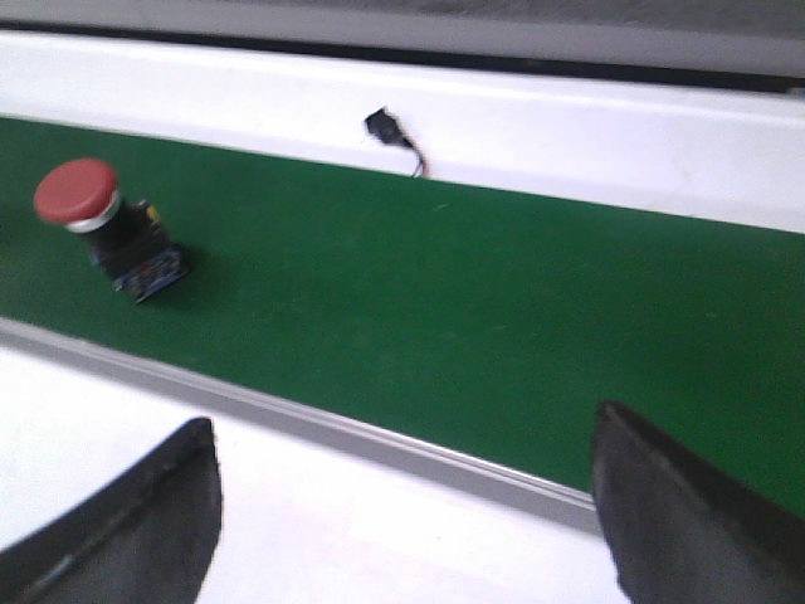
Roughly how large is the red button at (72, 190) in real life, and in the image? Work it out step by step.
Physical span ≈ 3.6 cm
Edge pixels: (34, 199), (115, 182)
Apparent span = √((115 − 34)² + (199 − 182)²) = 83 px
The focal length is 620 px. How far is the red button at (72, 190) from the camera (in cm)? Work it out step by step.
Depth = focal length × physical span ÷ apparent span = 620 × 3.6 ÷ 83 = 26.9 cm
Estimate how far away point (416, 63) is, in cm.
51.1
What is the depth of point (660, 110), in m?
0.44
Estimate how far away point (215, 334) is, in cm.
31.5
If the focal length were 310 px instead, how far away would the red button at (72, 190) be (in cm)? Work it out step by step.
Depth = focal length × physical span ÷ apparent span = 310 × 3.6 ÷ 83 = 13.4 cm
